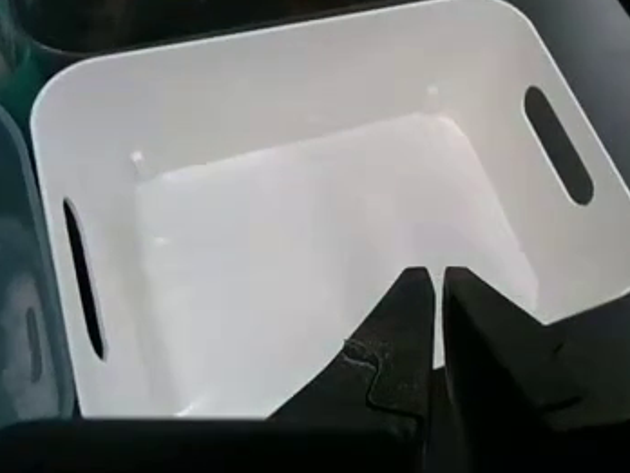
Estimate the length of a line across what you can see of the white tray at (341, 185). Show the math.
Actual span: about 19.7 cm
Edge pixels: (55, 260), (611, 160)
Apparent span = sqrt((611 - 55)^2 + (260 - 160)^2) = 565 px
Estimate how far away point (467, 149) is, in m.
0.312
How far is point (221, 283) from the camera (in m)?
0.257
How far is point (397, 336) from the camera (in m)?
0.076
